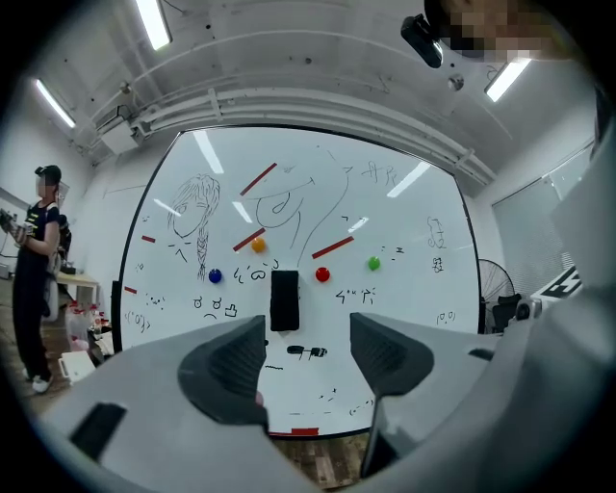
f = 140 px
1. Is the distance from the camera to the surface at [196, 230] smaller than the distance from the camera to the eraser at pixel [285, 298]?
no
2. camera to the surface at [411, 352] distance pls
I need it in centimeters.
3.9
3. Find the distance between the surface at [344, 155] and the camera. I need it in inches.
15.6
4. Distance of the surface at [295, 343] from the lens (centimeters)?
26.0
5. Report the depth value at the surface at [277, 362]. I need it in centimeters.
24.5
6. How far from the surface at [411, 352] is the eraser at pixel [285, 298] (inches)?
9.1
